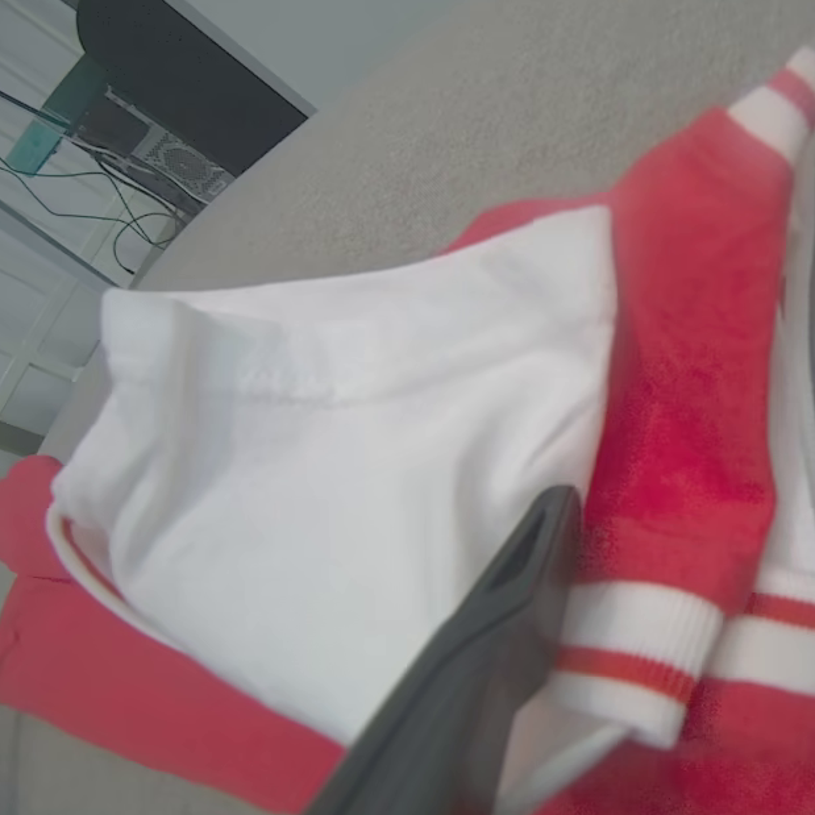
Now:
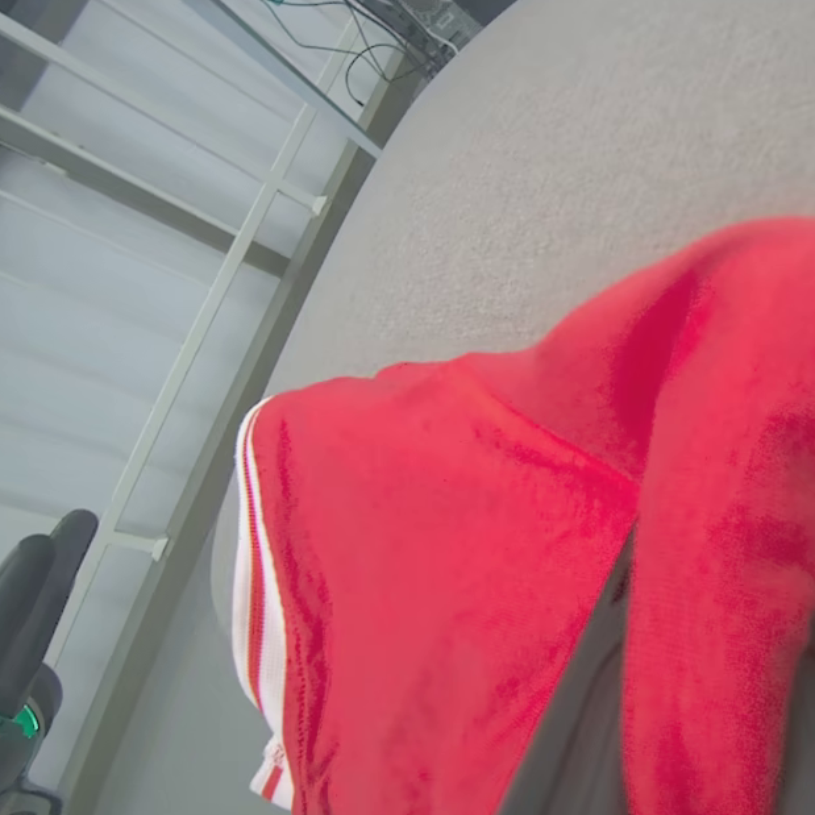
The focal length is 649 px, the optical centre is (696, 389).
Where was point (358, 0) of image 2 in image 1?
[121, 171]
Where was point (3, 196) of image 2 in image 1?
out of view
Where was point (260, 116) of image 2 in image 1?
[10, 290]
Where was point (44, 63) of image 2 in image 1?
out of view
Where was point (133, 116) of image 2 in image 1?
out of view
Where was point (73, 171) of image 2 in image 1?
out of view
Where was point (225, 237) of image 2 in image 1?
out of view
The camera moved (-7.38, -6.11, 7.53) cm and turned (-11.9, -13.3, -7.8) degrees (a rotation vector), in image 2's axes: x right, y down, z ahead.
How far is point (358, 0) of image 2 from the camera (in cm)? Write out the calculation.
Match in image 1: (121, 171)
Lens distortion: too large to triangulate
Depth by eye ≈ 101.5 cm
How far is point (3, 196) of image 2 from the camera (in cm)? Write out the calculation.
Match in image 1: out of view, so can't triangulate
Depth by eye ≈ 111.9 cm
